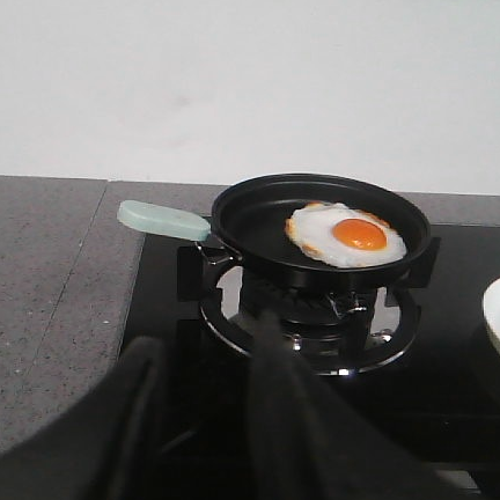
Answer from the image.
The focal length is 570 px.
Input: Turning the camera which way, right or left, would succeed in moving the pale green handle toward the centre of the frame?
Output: left
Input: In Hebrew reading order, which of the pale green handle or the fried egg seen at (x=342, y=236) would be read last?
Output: the pale green handle
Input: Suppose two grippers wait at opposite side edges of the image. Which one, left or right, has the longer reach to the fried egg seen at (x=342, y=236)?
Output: left
